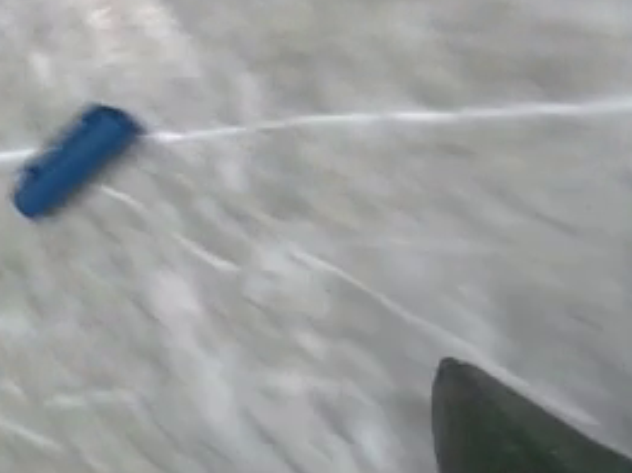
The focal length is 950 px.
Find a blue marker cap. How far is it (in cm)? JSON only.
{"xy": [104, 131], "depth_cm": 26.6}
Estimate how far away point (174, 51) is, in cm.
26.2
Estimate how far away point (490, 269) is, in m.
0.252
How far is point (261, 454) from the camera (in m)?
0.278
